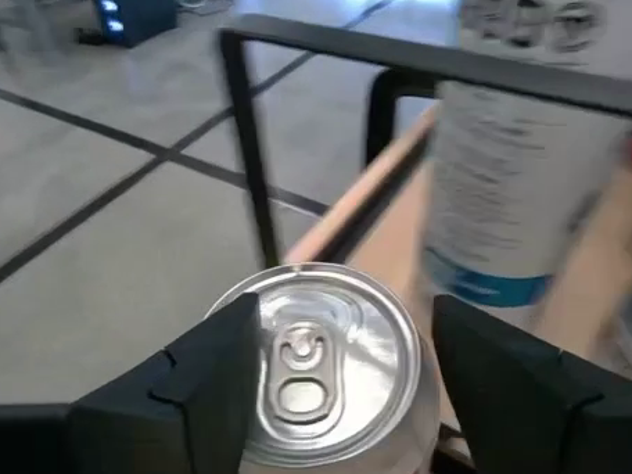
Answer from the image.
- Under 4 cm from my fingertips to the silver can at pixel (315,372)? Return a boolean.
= True
